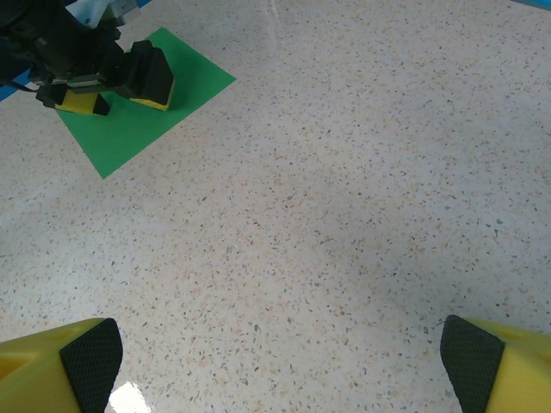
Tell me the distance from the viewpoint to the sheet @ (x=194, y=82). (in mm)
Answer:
425 millimeters
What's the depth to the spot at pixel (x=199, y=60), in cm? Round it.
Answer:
45 centimeters
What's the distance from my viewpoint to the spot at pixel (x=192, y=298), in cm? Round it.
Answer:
28 centimeters
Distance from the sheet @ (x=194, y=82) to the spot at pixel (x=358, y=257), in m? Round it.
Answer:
0.30 meters
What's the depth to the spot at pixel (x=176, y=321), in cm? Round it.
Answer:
28 centimeters
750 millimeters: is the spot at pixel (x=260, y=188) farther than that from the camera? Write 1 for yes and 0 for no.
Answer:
0
